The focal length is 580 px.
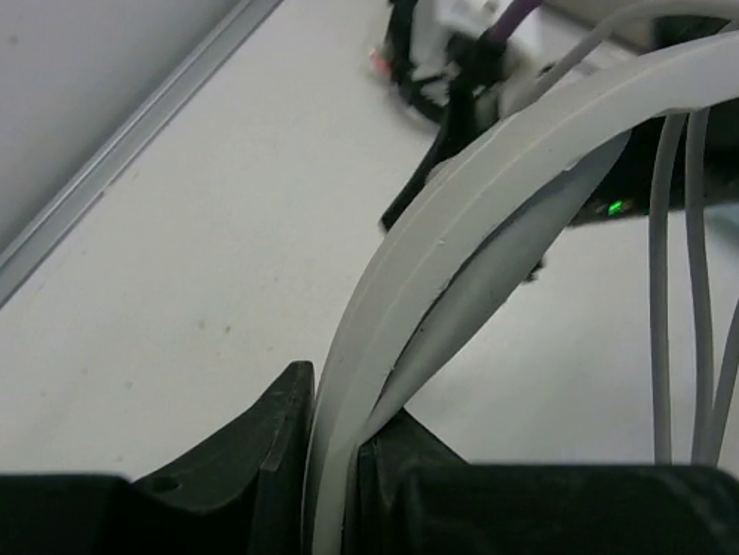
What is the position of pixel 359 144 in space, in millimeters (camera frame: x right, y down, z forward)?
(-11, -148, 660)

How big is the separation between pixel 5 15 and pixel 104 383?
34.3cm

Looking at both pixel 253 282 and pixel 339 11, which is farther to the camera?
pixel 339 11

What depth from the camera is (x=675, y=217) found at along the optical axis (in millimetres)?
627

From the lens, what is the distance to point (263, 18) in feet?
2.418

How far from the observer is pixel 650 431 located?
0.543m

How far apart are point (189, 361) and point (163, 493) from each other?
51.7 cm

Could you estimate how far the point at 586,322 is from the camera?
0.582m

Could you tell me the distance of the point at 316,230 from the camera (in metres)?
0.617

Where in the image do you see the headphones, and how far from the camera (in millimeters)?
(472,187), 90 millimeters

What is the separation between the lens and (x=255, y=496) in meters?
0.069

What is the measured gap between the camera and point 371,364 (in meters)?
0.092

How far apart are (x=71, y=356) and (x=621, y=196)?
1.682 ft

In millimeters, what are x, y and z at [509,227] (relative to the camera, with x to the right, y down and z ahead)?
(23, -8, 94)

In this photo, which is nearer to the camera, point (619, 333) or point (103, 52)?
point (619, 333)

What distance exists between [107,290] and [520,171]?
0.579 metres

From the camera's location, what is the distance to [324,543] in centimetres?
9.3

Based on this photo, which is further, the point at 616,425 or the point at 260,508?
the point at 616,425
